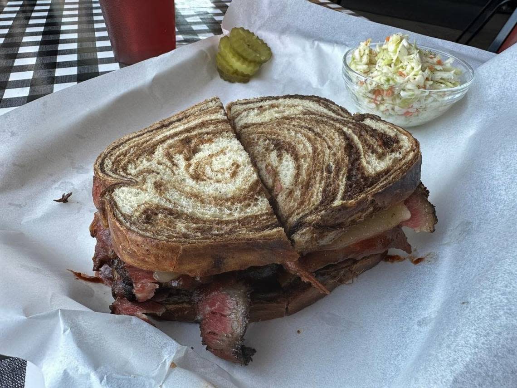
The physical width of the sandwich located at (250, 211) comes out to 16.5 centimeters.
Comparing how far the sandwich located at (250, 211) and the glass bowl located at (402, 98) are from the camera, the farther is the glass bowl.
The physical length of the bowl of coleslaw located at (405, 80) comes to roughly 8.3 centimeters.
